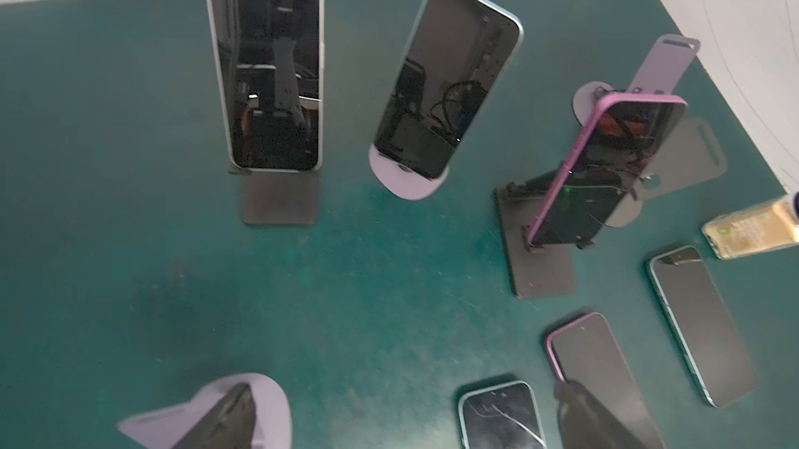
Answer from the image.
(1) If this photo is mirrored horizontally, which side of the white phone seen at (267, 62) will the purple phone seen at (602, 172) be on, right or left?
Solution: Left
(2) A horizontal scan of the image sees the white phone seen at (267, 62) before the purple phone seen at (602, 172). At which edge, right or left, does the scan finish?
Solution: Right
